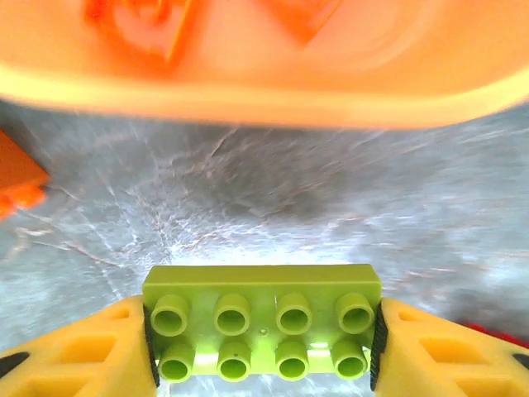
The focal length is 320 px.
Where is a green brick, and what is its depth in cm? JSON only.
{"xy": [234, 322], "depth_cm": 8.3}
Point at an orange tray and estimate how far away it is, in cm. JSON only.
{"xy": [392, 64], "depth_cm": 11.3}
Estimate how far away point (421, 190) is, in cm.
13.5
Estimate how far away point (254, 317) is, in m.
0.085
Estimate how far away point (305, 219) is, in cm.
13.9
